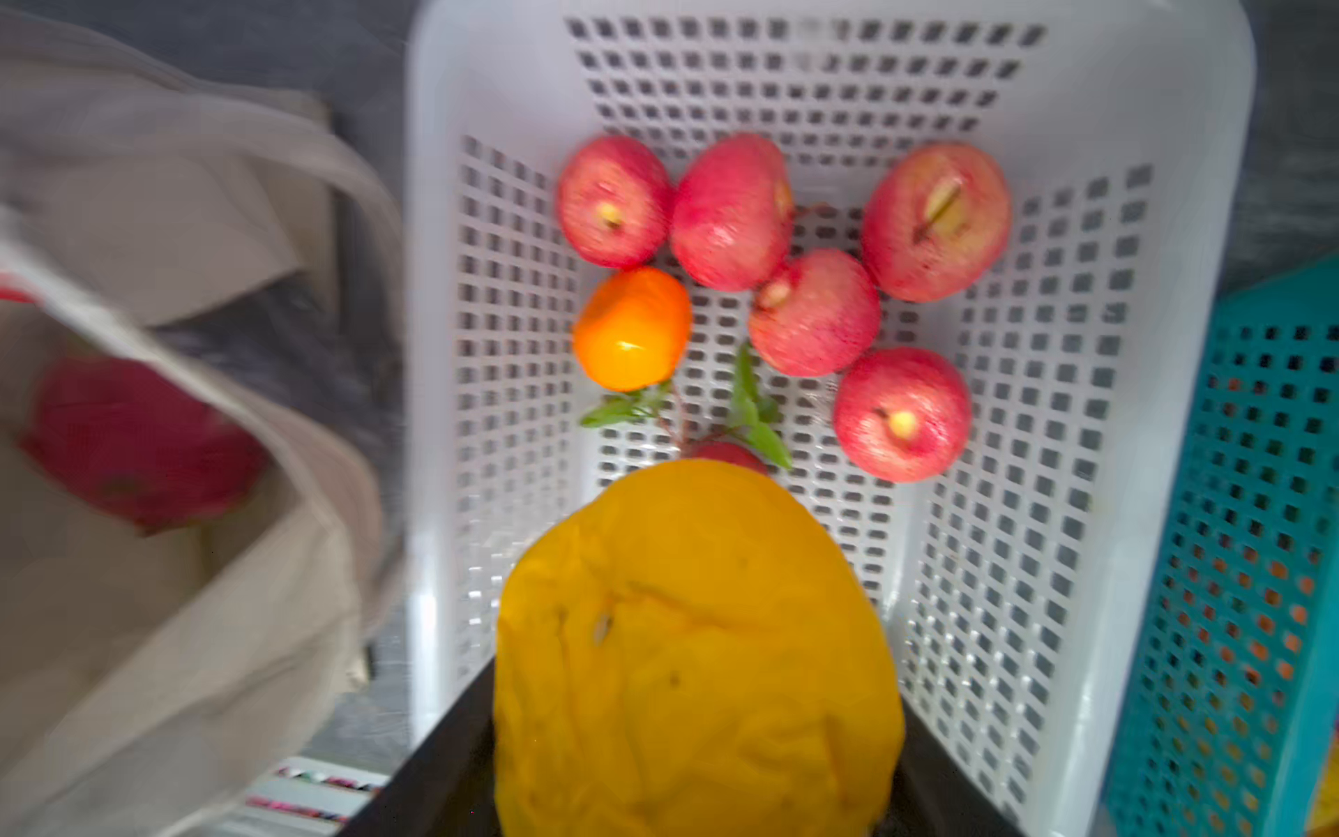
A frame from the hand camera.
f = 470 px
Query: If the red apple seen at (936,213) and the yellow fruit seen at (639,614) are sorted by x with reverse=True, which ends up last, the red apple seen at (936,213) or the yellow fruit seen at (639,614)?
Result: the yellow fruit
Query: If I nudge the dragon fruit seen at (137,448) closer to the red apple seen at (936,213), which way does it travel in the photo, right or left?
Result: right
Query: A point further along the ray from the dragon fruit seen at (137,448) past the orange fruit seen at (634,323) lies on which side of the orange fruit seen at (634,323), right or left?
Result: right
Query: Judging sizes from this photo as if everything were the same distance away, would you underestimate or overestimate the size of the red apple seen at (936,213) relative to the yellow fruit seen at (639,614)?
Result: underestimate
